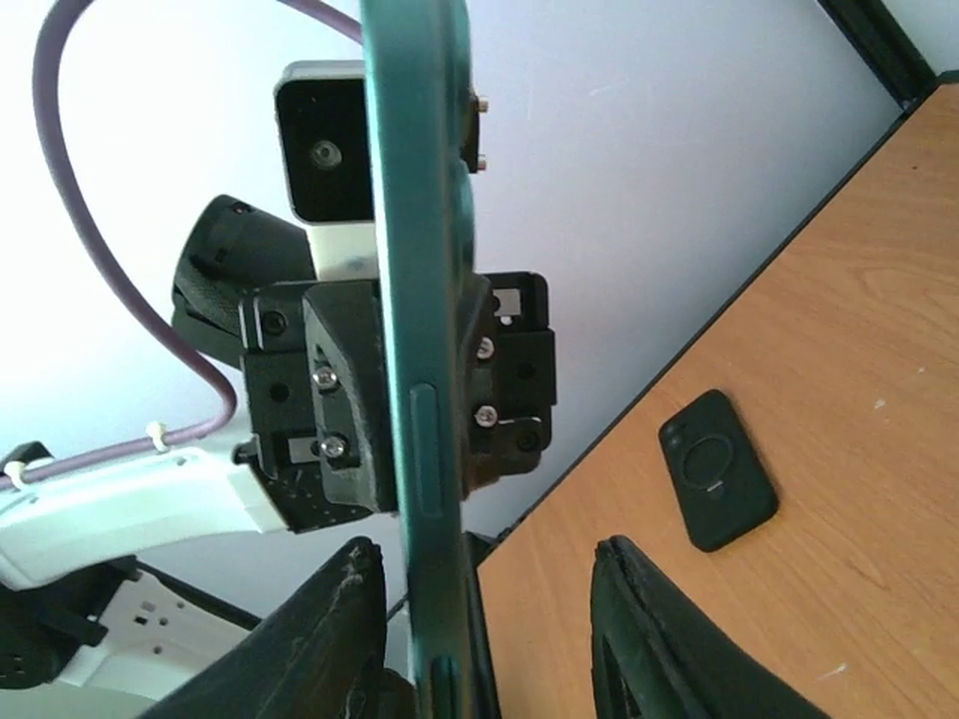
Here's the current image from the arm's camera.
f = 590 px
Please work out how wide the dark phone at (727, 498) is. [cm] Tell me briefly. 7.6cm
